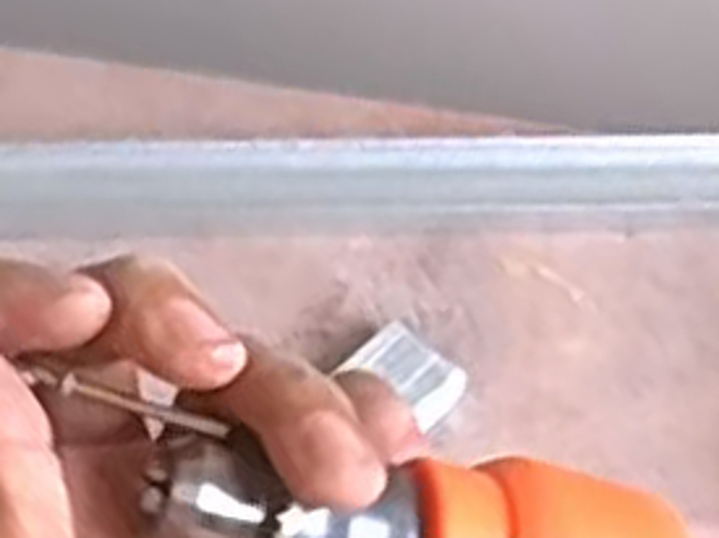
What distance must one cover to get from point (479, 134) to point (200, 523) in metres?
0.665

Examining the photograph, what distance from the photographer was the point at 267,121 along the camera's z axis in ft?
3.182

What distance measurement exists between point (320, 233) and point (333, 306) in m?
0.047

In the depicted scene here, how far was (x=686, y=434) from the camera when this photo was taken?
0.867 metres

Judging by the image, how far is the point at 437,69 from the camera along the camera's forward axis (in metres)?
1.322

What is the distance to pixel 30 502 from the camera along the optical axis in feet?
0.975

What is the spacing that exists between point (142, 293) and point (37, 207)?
0.629m

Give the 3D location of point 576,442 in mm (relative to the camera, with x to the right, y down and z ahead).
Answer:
(110, 88, 873)

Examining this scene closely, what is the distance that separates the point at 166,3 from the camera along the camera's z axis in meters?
1.345

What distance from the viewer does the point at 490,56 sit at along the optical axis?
4.228ft

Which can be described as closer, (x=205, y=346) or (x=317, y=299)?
(x=205, y=346)

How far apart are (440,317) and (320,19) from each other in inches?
18.15

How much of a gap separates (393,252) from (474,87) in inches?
15.98

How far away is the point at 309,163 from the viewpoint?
0.947 metres

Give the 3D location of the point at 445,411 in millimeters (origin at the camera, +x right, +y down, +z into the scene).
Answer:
(43, 72, 873)

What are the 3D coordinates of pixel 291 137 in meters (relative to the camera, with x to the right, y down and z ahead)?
(-0.037, -0.072, 0.966)

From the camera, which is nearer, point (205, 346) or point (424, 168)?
point (205, 346)

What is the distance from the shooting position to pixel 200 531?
316 mm

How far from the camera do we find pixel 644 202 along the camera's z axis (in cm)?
94.7

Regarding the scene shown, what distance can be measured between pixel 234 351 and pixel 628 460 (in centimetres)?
58.2
